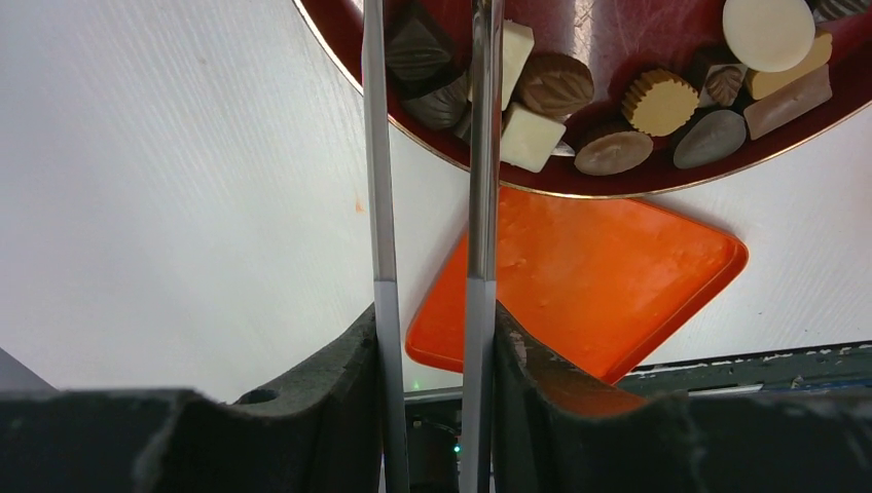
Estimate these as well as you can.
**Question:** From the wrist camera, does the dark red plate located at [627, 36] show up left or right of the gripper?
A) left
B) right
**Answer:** B

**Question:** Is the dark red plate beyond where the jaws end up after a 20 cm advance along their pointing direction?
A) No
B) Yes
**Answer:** A

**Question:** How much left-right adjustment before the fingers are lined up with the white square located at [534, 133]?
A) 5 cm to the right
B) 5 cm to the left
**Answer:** A

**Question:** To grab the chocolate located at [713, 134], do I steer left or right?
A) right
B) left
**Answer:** A

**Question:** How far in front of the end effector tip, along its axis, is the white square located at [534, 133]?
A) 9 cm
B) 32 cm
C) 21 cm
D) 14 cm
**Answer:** A

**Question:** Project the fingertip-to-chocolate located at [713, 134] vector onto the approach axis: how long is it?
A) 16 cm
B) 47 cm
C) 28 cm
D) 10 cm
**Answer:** D

